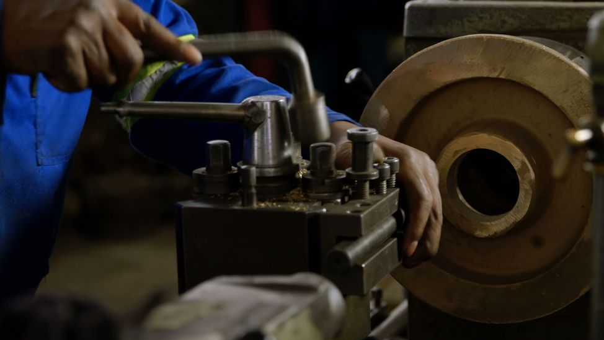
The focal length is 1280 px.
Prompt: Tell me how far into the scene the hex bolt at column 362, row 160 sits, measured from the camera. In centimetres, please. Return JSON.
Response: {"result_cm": 126}

